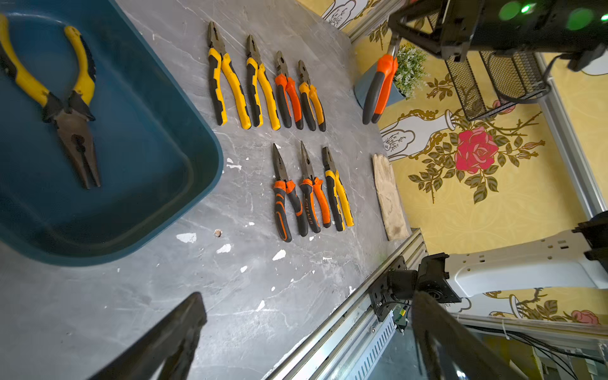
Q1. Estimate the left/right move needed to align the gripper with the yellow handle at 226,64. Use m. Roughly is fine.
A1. left 0.13 meters

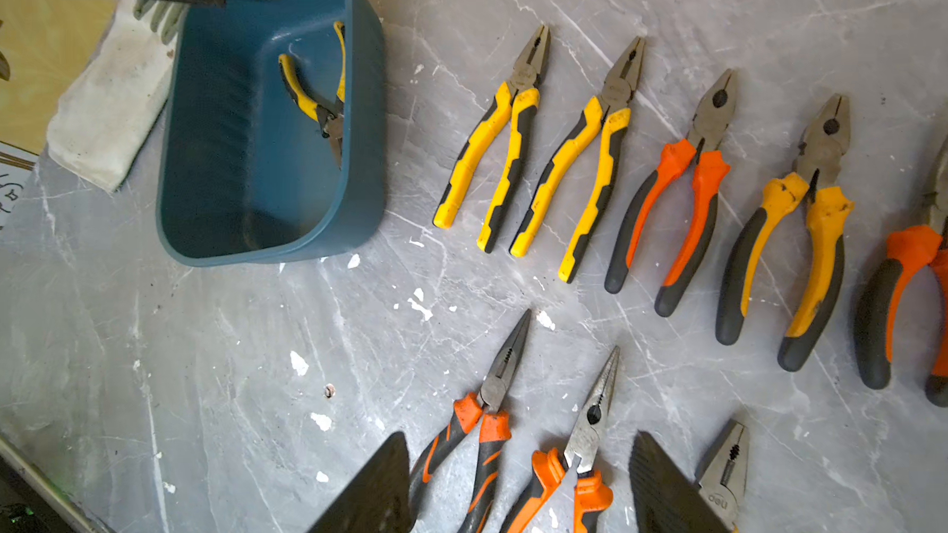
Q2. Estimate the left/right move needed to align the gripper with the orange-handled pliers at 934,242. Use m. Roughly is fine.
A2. right 0.24 meters

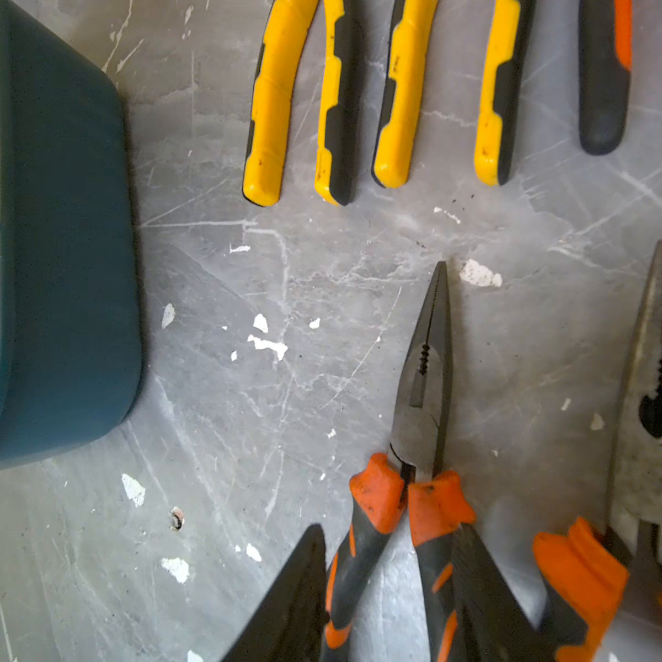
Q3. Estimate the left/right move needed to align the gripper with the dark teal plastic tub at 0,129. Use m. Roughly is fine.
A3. left 0.16 meters

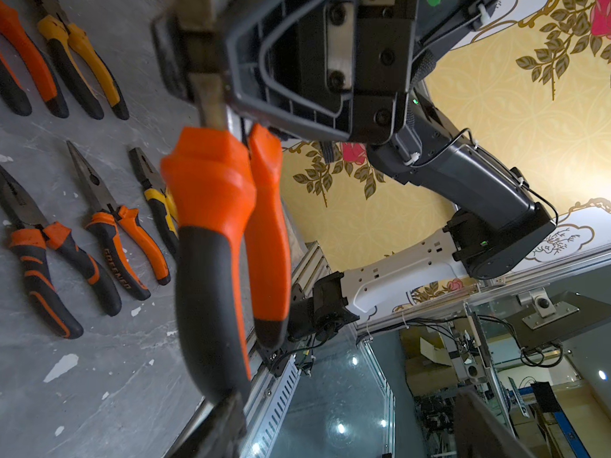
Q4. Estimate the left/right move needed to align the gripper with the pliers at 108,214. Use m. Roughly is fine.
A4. left 0.25 meters

